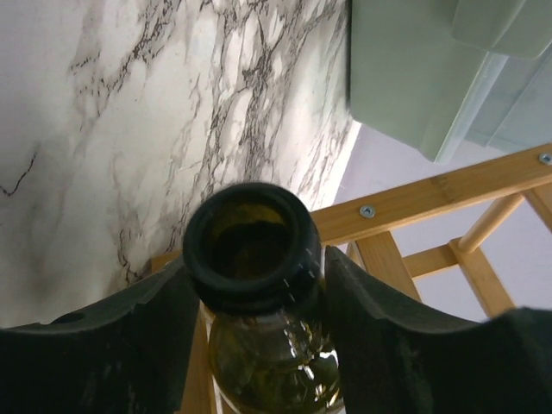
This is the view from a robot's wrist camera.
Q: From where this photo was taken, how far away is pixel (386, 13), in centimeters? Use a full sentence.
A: The range from the camera to pixel (386, 13) is 24.5 centimeters.
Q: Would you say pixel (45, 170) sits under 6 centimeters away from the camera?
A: nope
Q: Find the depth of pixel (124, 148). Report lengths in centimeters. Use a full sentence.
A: Measured from the camera, pixel (124, 148) is 13.1 centimeters away.
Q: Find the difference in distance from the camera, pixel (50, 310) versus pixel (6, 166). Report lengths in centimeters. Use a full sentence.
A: Subtracting the depth of pixel (6, 166) from that of pixel (50, 310) gives 3.4 centimeters.
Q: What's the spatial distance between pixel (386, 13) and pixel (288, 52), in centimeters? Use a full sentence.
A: distance from pixel (386, 13) to pixel (288, 52) is roughly 9.1 centimeters
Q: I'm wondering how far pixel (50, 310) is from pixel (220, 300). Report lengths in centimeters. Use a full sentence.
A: Between pixel (220, 300) and pixel (50, 310), the distance is 8.8 centimeters.
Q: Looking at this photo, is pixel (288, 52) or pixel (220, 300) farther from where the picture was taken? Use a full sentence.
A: Seen from the camera, of pixel (288, 52) and pixel (220, 300) the further one is pixel (288, 52).
